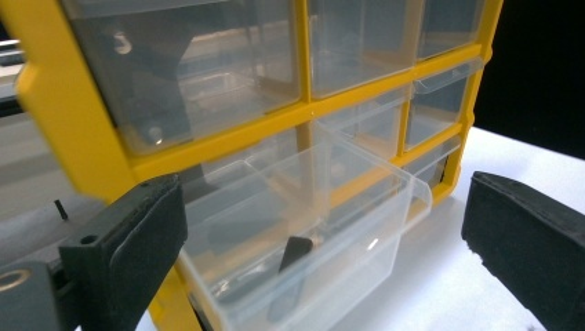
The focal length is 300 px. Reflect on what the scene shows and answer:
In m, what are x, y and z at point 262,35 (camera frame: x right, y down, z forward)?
(-0.017, -0.076, 0.174)

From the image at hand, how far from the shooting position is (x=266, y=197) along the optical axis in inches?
7.64

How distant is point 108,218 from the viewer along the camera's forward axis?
6.7 centimetres

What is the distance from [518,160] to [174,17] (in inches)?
22.41

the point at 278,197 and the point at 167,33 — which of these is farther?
the point at 278,197

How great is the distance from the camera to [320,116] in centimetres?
21.7

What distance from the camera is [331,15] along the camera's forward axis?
0.193m

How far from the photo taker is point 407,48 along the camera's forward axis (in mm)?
250

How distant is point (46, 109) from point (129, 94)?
0.035 m

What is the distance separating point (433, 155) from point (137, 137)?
316 mm

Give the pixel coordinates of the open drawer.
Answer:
[304, 235]

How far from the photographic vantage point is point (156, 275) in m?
0.077

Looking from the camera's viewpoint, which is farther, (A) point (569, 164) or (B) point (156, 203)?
(A) point (569, 164)

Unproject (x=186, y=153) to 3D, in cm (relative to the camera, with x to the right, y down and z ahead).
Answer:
(-5.9, -0.7, 16.8)

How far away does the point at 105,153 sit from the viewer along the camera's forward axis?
0.451ft

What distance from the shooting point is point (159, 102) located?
15.5 centimetres

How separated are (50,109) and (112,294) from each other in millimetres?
98

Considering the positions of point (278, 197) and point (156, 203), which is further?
point (278, 197)
